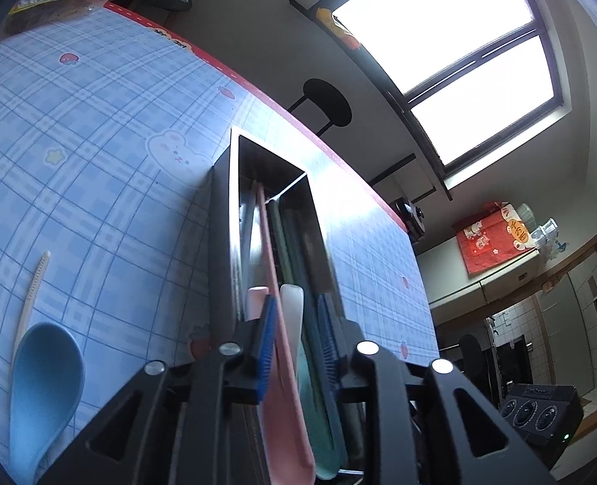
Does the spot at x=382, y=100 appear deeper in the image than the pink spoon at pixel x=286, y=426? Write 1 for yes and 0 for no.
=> 1
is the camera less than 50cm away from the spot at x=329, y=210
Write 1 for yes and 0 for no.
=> 1
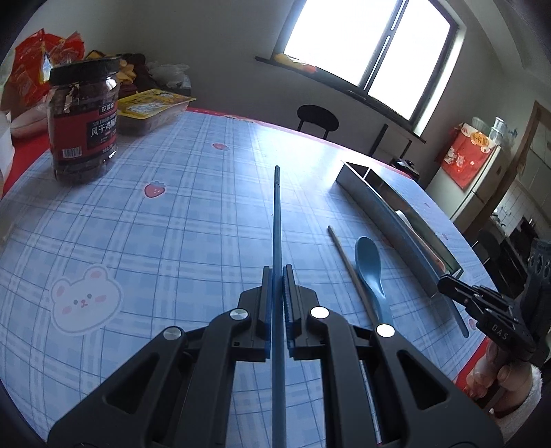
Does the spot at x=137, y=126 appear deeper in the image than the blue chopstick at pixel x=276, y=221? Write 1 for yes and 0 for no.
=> 1
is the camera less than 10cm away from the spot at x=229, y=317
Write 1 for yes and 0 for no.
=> 1
